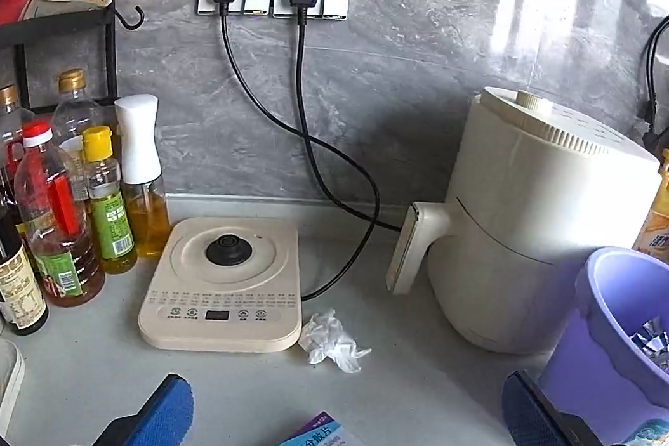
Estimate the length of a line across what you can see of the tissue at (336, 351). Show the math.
Real span ≈ 7.0 cm
Edges: (308, 322), (355, 372)
Apparent span = √((355 - 308)² + (372 - 322)²) = 69 px
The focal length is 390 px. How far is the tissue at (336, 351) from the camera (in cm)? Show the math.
Depth = focal length × real span / apparent span = 390 × 7.0 / 69 = 39.6 cm
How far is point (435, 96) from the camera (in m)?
0.46
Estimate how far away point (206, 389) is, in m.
0.34
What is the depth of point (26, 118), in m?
0.32
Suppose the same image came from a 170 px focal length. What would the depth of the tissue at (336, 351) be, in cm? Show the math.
Depth = focal length × real span / apparent span = 170 × 7.0 / 69 = 17.2 cm
